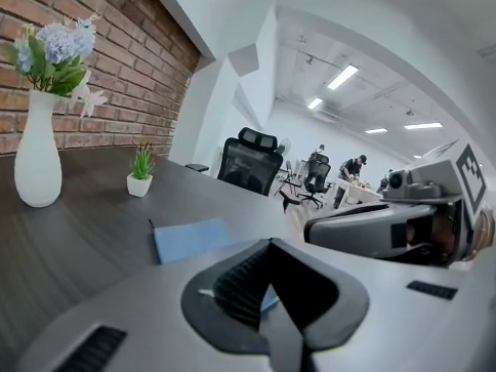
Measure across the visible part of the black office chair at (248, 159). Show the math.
True size ≈ 49.7 cm
Edge pixels: (222, 150), (278, 169)
Size in pixels = √((278 - 222)² + (169 - 150)²) = 59 px
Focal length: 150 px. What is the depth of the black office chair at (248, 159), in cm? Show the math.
Distance from the camera = focal length · true size / size in pixels = 150 · 49.7 / 59 = 126.4 cm
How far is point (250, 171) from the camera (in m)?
1.266
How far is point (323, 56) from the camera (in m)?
2.679
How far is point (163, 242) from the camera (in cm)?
22.3
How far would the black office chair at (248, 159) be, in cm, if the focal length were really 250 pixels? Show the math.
Distance from the camera = focal length · true size / size in pixels = 250 · 49.7 / 59 = 210.6 cm
